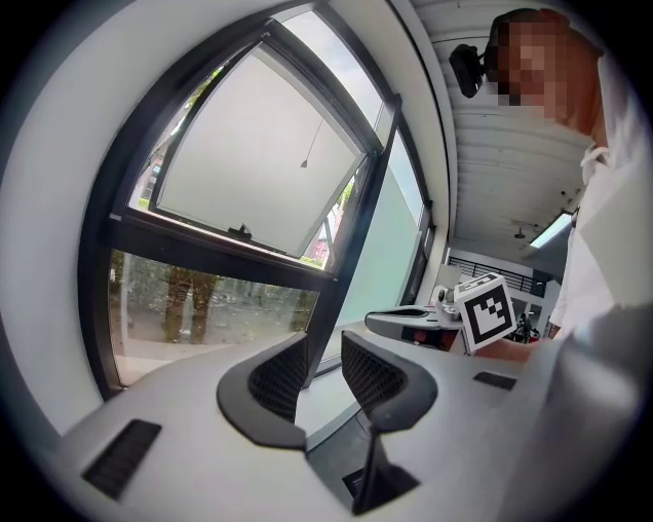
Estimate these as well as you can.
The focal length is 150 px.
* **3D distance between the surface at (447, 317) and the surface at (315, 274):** 53 cm
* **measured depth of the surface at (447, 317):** 16 cm
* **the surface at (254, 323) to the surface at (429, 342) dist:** 83 cm
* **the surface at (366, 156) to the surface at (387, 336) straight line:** 97 cm
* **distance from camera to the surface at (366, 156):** 81 cm
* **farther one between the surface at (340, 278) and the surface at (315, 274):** The surface at (340, 278)
